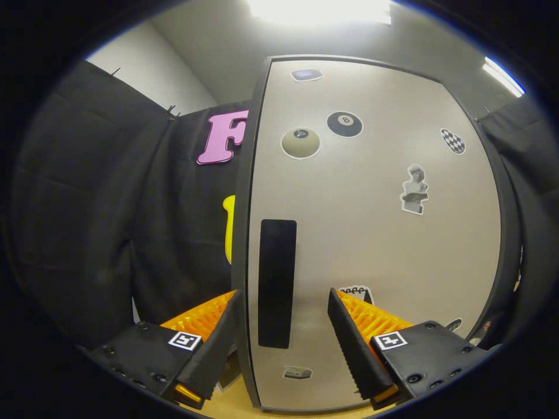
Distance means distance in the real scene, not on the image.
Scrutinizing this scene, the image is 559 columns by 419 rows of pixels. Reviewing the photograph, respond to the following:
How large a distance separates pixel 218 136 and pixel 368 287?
947 millimetres

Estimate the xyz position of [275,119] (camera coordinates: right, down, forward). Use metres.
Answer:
(-0.007, -0.125, 0.206)

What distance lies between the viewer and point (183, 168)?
0.85 metres

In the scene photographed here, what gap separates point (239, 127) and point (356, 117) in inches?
30.45

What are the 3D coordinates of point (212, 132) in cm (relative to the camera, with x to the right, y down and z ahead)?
(-35.1, -45.9, 87.3)

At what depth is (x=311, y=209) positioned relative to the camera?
176mm

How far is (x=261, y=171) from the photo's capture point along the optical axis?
0.19m

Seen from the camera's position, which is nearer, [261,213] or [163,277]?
[261,213]

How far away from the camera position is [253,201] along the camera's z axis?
0.606 ft

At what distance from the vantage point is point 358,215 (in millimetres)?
169

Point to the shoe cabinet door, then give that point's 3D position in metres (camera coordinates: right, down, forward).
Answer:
(379, 245), at (0.094, 0.038, 0.160)

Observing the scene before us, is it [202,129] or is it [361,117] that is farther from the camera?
[202,129]

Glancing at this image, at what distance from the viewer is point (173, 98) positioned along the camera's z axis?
5.065 feet

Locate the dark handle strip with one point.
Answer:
(277,283)

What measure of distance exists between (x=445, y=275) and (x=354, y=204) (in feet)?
0.48

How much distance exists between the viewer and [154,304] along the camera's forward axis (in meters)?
0.60

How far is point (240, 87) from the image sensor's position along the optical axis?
2.21 m

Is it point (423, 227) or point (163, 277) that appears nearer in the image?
point (423, 227)

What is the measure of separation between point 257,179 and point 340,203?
0.283ft
